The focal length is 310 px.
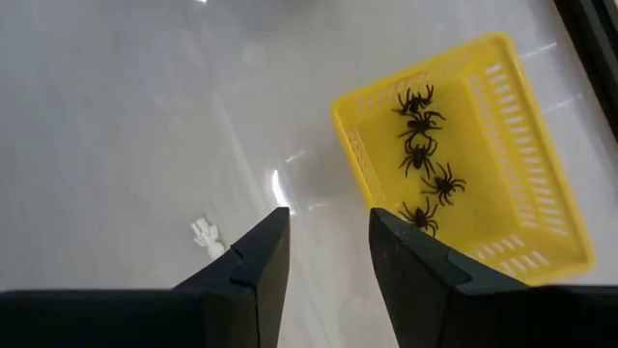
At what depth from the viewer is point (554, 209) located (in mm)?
195

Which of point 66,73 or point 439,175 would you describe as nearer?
point 439,175

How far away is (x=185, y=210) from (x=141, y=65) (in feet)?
0.426

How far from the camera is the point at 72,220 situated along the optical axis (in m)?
0.283

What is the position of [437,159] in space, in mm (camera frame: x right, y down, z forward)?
(100, -10, 239)

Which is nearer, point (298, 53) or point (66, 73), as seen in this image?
point (298, 53)

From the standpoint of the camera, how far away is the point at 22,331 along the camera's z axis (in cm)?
3.4

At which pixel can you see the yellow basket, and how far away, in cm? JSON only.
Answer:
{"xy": [541, 193], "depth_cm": 20.2}

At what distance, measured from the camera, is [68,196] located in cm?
28.2

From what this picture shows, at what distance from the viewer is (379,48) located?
24.4 cm

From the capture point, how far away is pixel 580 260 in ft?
0.608

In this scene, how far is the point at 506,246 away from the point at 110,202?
1.067 ft

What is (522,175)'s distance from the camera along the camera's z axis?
8.38 inches

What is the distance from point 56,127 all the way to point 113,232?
0.354 ft

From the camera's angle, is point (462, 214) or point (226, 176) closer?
point (462, 214)

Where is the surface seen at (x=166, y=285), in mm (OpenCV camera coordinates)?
(-124, 100, 276)

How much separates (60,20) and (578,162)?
17.36 inches

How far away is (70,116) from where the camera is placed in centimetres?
27.8
